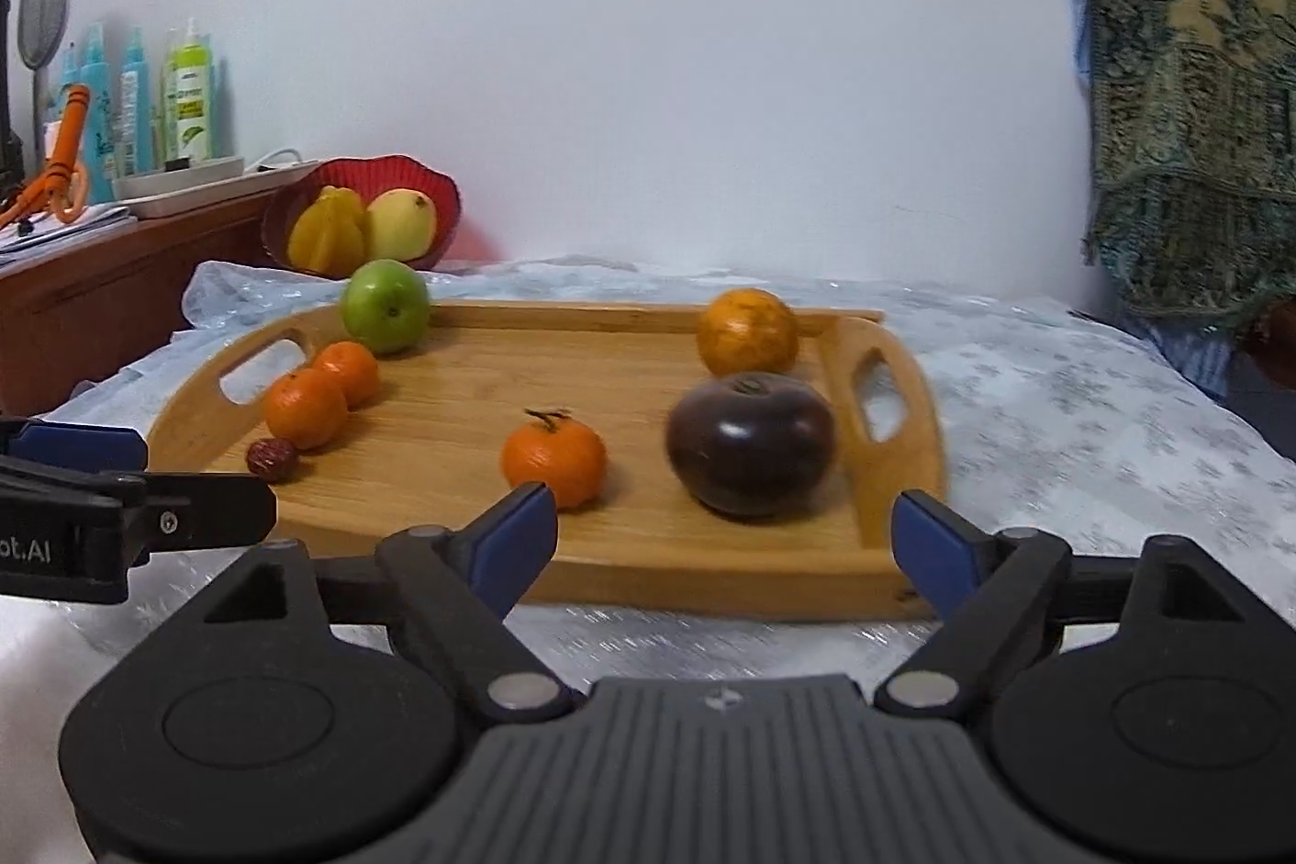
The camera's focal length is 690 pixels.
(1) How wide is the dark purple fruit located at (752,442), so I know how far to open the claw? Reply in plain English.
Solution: The width of the dark purple fruit located at (752,442) is 6 cm.
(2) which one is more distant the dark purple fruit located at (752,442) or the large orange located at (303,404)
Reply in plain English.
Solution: Comparing how far the dark purple fruit located at (752,442) and the large orange located at (303,404) are from the camera, the farther is the large orange.
